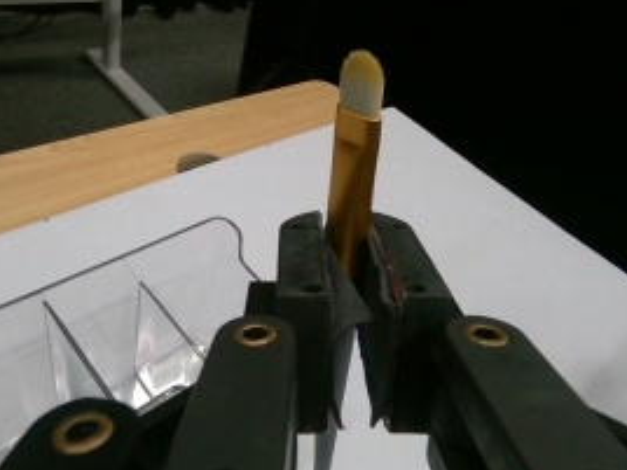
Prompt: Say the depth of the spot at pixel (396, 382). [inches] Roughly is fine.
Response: Approximately 3 inches.

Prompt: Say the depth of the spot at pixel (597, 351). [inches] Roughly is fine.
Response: Approximately 15 inches.

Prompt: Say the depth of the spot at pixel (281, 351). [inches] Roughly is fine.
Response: Approximately 3 inches.

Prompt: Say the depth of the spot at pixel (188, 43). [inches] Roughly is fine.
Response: Approximately 79 inches.

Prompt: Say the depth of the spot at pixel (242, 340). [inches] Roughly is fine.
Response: Approximately 3 inches.

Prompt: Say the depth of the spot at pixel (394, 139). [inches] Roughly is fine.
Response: Approximately 21 inches.

